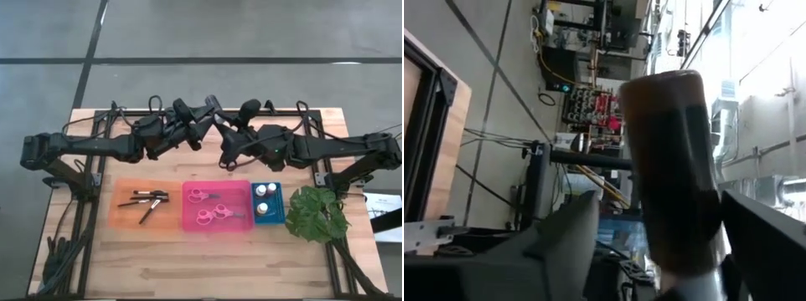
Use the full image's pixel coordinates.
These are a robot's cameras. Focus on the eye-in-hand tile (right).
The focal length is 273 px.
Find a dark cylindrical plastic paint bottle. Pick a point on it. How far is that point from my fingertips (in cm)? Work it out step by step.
Where the fingertips would meet: at (661, 200), depth ~ 11.0 cm
Dark cylindrical plastic paint bottle: at (668, 167), depth ~ 9.4 cm
Forward = object depth - fingertip depth = 9.4 - 11.0 = -1.6 cm
Right of the fingertips ~ 0.1 cm
Down from the fingertips ~ -1.4 cm
Distance = sqrt(forward**2 + right**2 + down**2) = sqrt((-1.6)**2 + 0.1**2 + (-1.4)**2) = 2.1 cm
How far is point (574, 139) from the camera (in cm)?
559.4
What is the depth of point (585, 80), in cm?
516.0
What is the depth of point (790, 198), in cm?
227.5
